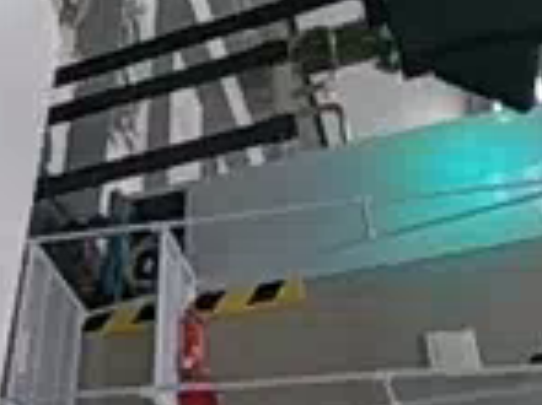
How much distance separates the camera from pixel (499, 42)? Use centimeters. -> 201.4
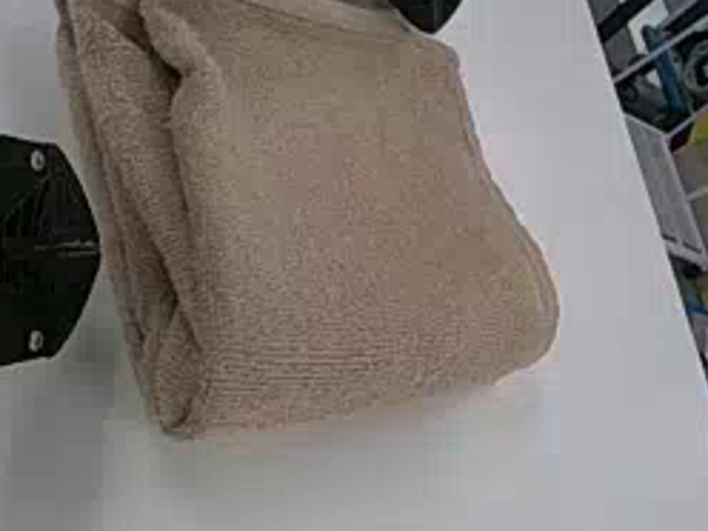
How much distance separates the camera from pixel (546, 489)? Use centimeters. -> 28.7
